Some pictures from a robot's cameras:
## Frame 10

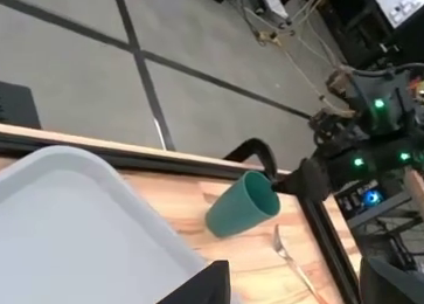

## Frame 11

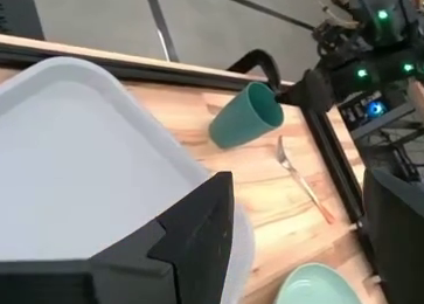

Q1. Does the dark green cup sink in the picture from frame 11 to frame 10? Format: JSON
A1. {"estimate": "yes"}

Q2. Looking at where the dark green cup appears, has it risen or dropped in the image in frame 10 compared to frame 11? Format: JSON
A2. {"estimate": "dropped"}

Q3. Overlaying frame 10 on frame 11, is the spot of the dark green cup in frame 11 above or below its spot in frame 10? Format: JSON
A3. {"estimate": "above"}

